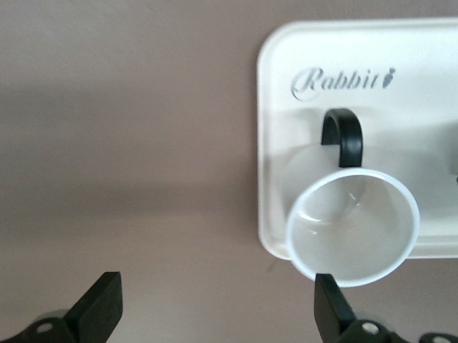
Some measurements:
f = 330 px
Q1. Can you tell me which way the gripper should slide sideways to avoid the cup?
A1. Left.

Q2. Which side of the image would the tray @ <422, 81> move toward on its way to the cup, the left or the right?
A2. Left.

Q3. To line up with the gripper, should the black handle travel right or left across the picture?
A3. Left.

Q4. On screen, must the cup move down or up to reach the black handle?
A4. Up.

Q5. In image coordinates, must the tray @ <422, 81> move up or down to reach the cup?
A5. Down.

